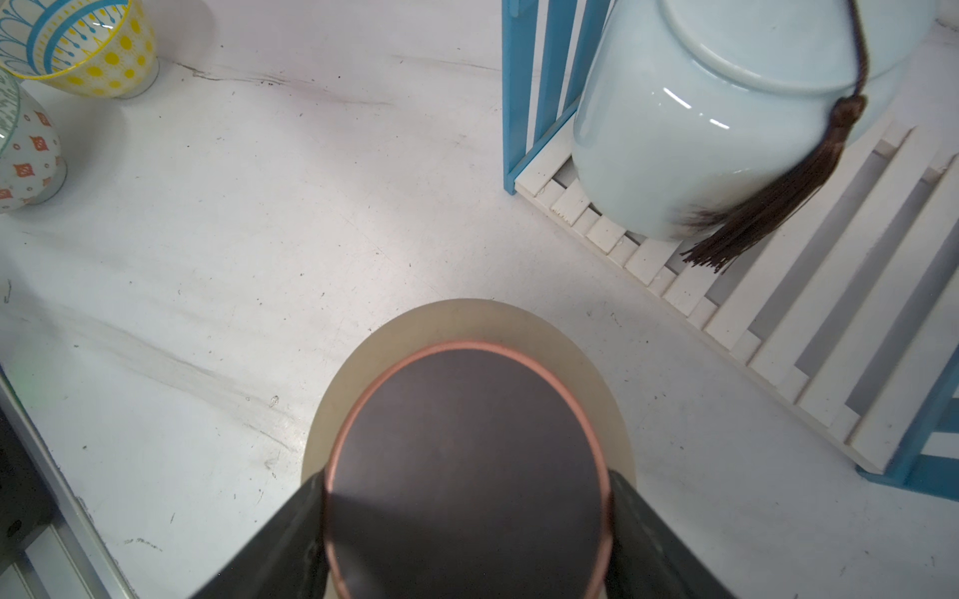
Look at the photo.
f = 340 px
The straight-line distance between the gripper tips and the tassel is 0.180 m.
